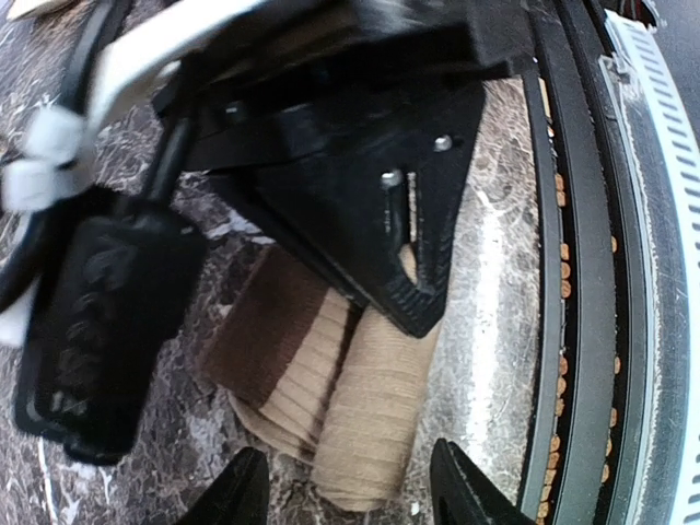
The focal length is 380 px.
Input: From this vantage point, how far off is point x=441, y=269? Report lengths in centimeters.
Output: 11.4 centimeters
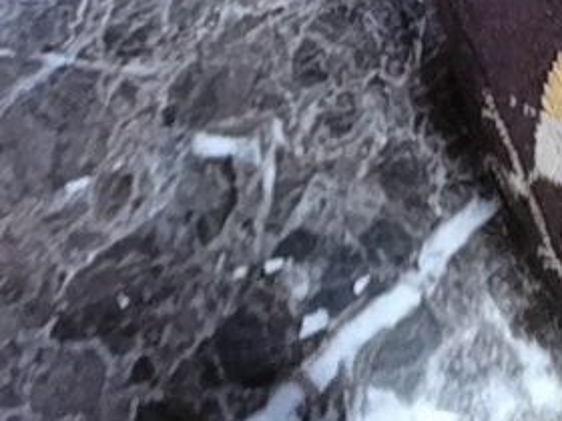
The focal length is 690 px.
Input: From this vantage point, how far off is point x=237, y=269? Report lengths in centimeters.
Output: 11.3 centimeters
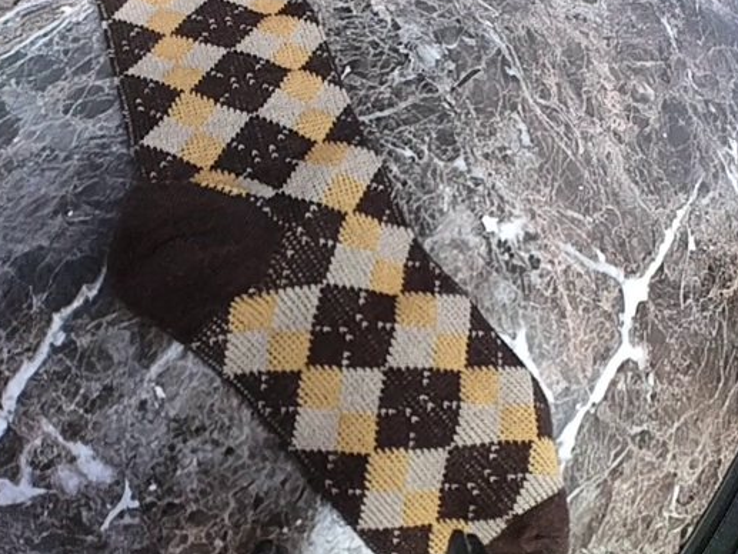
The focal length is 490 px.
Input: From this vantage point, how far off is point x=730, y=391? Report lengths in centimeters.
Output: 19.9 centimeters
